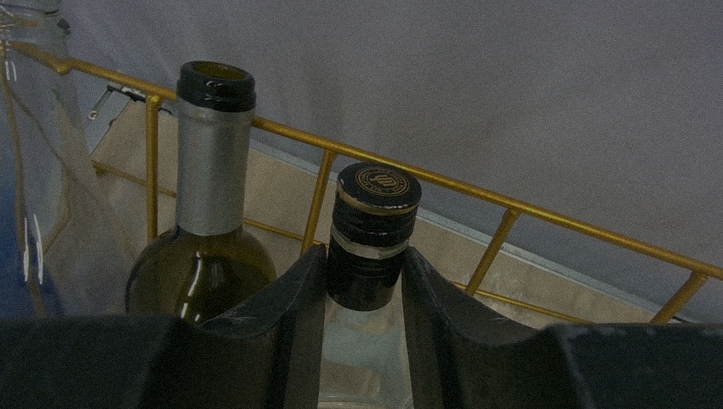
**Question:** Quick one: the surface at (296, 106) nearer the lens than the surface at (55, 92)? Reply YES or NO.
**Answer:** NO

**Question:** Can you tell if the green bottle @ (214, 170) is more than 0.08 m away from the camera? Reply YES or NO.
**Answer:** YES

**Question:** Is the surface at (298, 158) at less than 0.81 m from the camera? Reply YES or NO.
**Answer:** YES

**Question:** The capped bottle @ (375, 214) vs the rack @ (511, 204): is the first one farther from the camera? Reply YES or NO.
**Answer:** NO

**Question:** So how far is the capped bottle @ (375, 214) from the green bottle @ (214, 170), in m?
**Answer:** 0.077

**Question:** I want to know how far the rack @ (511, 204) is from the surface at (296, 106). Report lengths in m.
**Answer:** 0.225

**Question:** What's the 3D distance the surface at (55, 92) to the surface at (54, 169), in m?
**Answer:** 0.038

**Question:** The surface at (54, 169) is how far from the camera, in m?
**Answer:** 0.178

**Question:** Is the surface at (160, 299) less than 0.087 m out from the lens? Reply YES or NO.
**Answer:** NO

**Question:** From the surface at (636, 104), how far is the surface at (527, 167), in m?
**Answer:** 0.089

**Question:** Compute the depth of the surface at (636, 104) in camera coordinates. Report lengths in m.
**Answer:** 0.190

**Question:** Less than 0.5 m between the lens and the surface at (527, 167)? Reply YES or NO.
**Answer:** YES

